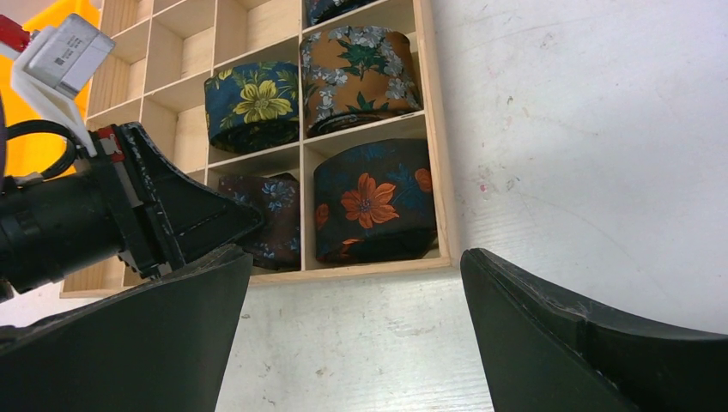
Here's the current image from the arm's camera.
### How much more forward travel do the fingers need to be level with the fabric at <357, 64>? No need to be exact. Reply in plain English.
The forward distance from the fingertips along the approach axis to the fabric at <357, 64> is 19 cm.

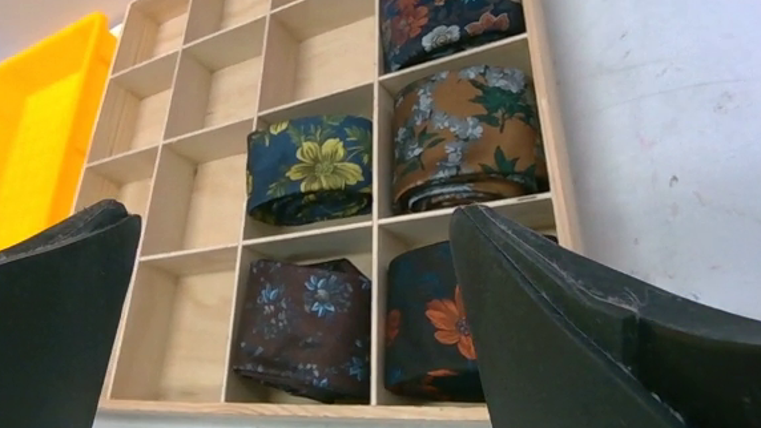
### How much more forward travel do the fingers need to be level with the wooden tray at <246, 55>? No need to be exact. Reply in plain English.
The forward distance from the fingertips along the approach axis to the wooden tray at <246, 55> is 36 cm.

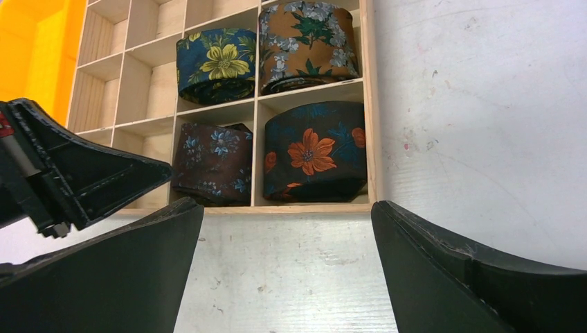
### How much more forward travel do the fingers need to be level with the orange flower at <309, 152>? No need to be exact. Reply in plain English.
The forward distance from the fingertips along the approach axis to the orange flower at <309, 152> is 9 cm.

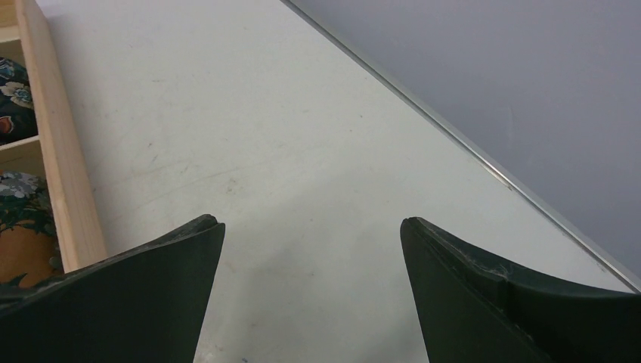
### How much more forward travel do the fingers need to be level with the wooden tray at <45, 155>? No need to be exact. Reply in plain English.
The forward distance from the fingertips along the approach axis to the wooden tray at <45, 155> is 5 cm.

